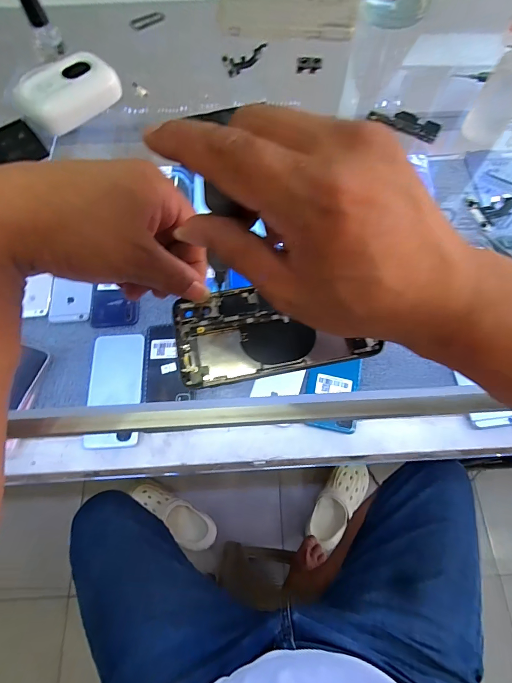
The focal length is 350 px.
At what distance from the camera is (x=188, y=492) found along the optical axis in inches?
40.18

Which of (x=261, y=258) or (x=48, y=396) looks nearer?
(x=261, y=258)

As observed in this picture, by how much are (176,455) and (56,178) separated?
1.294 ft

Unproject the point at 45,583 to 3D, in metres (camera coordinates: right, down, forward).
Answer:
(-0.561, 0.643, 0.937)

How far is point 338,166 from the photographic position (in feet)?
0.402

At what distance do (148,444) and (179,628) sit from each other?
26.0cm

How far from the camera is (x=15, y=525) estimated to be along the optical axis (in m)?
0.907

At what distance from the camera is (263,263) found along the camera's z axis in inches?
6.50

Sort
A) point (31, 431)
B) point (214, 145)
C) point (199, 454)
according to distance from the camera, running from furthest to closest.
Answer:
point (199, 454) > point (31, 431) > point (214, 145)

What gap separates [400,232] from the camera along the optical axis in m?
0.137

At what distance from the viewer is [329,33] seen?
379mm

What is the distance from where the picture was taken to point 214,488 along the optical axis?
40.74 inches

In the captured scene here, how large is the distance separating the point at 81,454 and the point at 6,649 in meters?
0.805

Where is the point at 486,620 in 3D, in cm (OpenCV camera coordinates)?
(63.8, 77.2, 97.4)

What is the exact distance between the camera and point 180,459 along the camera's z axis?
0.484 m

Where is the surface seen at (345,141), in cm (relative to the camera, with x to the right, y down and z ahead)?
(3.3, -7.4, 13.0)

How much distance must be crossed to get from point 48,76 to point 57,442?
1.403 feet

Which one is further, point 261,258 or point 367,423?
point 367,423

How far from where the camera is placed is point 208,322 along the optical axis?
0.252 m

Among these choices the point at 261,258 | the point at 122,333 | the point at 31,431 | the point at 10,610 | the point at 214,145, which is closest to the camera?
the point at 214,145

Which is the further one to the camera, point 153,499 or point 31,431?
point 153,499

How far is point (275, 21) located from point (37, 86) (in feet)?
0.859

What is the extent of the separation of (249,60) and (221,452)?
46.3cm
